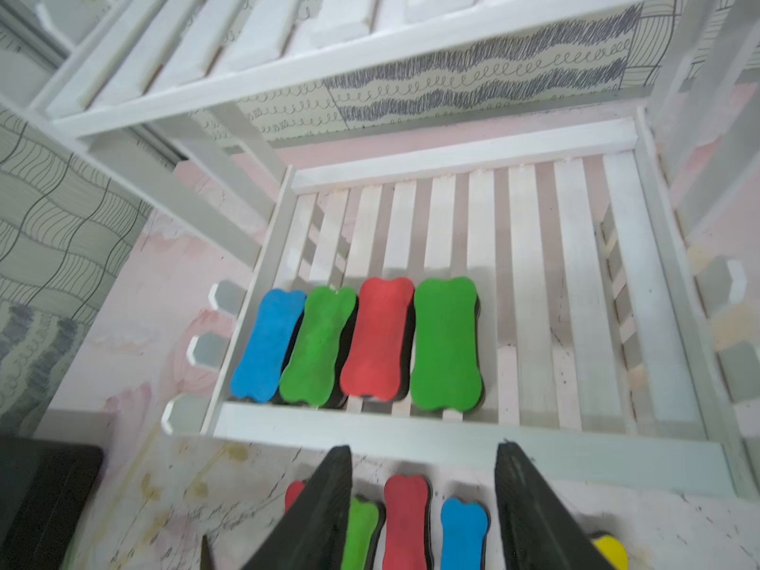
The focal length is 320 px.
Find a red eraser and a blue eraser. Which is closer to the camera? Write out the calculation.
Red eraser: at (375, 371), depth ≈ 18.2 cm
Blue eraser: at (255, 381), depth ≈ 20.3 cm
Depths: 18.2 < 20.3
Closer: red eraser
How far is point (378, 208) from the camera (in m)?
0.26
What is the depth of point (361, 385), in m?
0.18
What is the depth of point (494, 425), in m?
0.16
